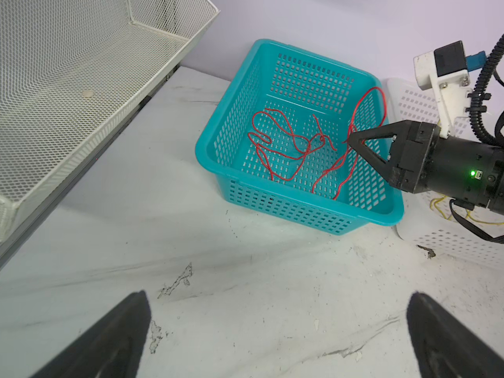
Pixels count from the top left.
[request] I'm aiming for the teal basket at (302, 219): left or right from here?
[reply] right
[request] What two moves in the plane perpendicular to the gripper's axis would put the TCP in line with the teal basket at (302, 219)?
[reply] right: 0.034 meters / down: 0.149 meters
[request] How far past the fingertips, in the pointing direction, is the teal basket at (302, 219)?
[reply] approx. 0.234 meters
